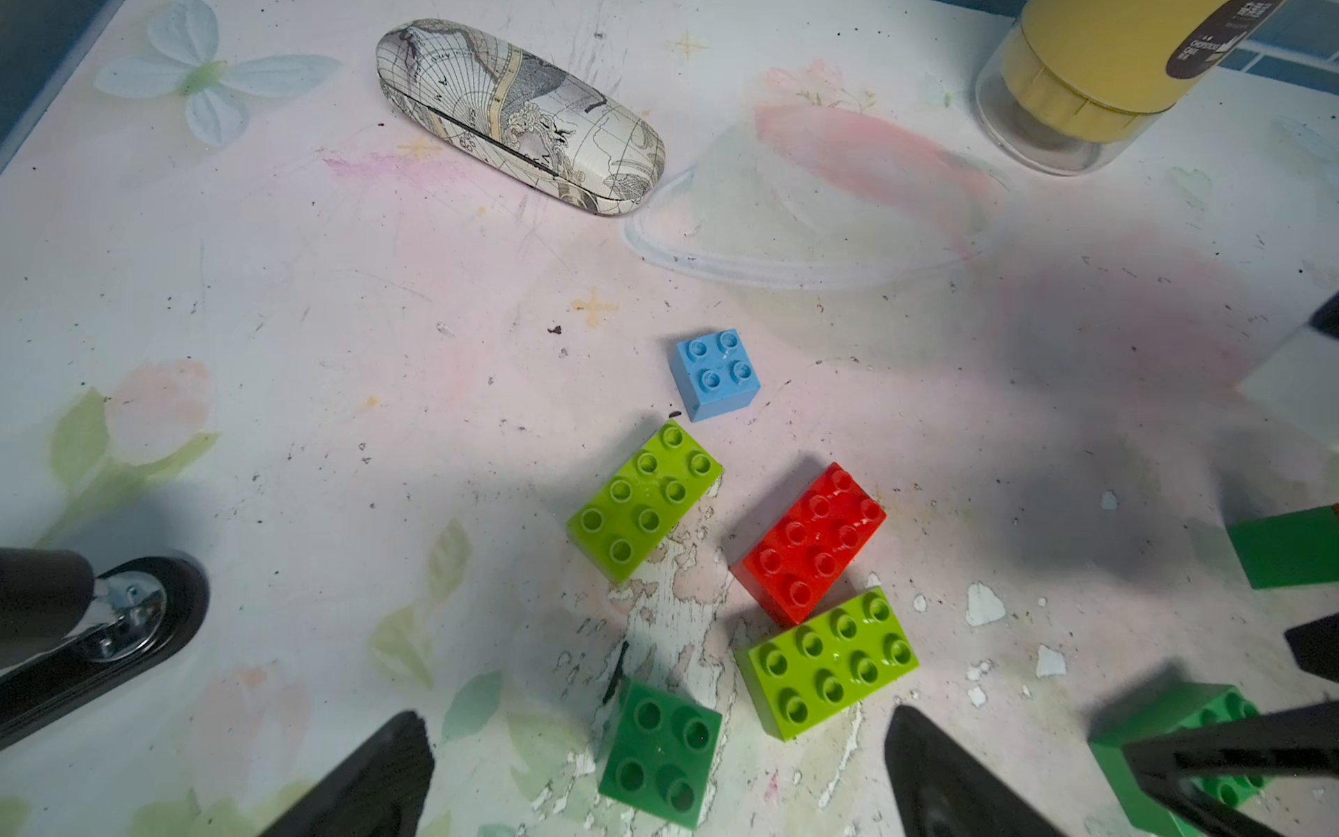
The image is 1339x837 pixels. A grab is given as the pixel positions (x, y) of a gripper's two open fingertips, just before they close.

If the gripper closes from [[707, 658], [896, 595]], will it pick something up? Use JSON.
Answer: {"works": true}

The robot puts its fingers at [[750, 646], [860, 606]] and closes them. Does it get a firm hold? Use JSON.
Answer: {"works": false, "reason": "too_narrow"}

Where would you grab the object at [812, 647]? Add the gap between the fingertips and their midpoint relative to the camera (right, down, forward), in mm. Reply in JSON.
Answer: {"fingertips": [[778, 483], [858, 707]], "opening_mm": 90, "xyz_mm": [70, 57, 203]}

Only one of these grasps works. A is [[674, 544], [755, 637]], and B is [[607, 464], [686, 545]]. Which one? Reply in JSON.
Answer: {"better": "B", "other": "misses"}

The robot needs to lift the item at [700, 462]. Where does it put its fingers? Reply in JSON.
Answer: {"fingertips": [[601, 461], [689, 552]]}

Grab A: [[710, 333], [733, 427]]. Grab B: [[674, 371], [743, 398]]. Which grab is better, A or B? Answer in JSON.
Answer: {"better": "A", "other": "too_narrow"}

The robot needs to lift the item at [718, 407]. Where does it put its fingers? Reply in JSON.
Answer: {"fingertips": [[660, 394], [759, 367]]}

